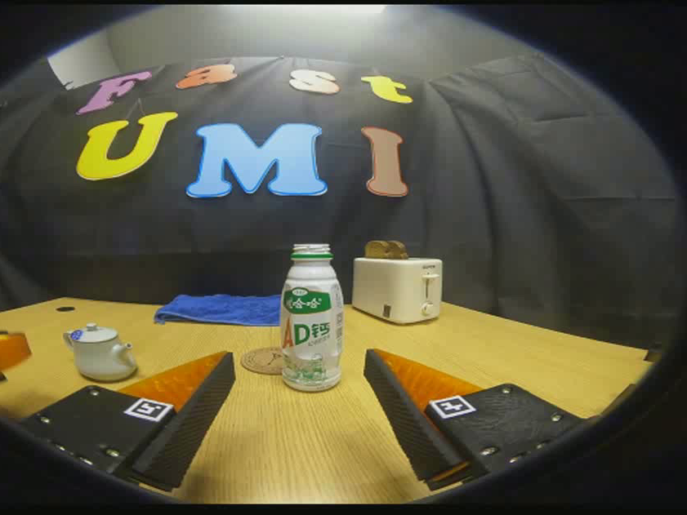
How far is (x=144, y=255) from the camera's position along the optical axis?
1.796ft

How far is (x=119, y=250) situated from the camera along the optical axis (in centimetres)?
52.4

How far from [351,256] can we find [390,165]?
331 mm

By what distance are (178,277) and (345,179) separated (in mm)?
523

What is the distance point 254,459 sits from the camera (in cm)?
12.5

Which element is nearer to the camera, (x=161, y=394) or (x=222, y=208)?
(x=161, y=394)

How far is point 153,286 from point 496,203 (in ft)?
3.465

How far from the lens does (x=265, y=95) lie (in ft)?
2.163

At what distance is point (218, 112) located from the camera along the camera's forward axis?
0.617 metres

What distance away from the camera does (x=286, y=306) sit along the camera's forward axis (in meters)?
0.238

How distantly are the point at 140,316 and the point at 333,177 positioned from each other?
61.3 centimetres

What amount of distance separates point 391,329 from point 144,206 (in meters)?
0.678

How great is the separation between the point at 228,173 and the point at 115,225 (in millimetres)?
354

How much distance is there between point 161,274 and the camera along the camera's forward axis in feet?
1.832

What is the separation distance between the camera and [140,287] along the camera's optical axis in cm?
53.9

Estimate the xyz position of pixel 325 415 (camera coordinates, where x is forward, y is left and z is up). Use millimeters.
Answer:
(197, 9, -155)

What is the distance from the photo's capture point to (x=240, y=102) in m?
0.637

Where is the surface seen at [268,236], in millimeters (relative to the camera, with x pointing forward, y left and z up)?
(643, 182, 62)

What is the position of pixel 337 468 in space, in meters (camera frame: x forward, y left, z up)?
(0.126, -0.006, -0.158)

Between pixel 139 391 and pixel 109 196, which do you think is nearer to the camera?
pixel 139 391

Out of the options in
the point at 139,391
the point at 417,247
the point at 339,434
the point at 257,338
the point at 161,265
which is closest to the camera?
the point at 139,391

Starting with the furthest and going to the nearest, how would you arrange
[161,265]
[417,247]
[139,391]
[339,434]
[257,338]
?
1. [417,247]
2. [161,265]
3. [257,338]
4. [339,434]
5. [139,391]
